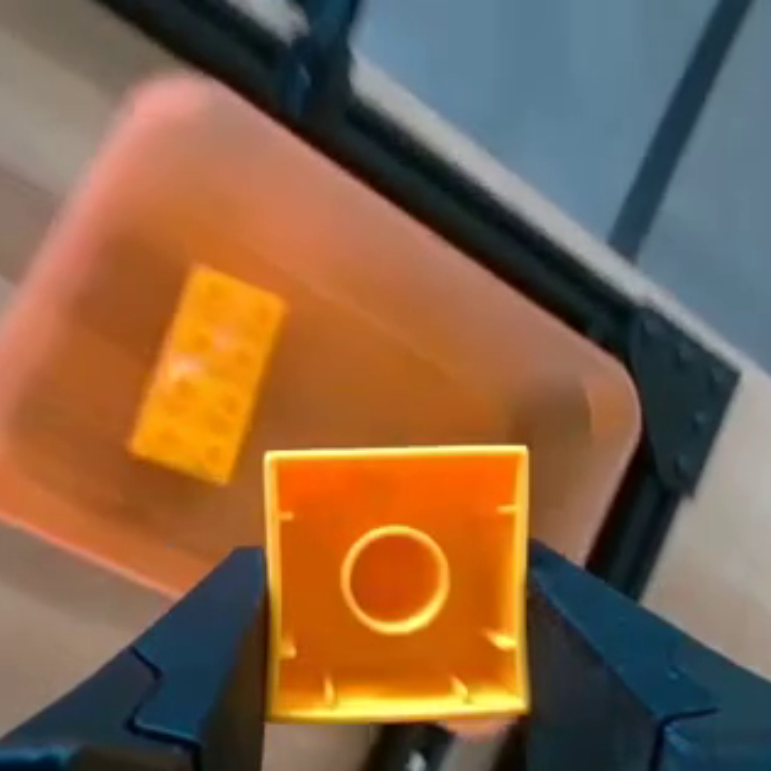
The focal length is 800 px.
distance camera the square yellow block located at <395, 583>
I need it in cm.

9.6 centimeters from the camera.

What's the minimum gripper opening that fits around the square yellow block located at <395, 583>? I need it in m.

My estimate is 0.030 meters.

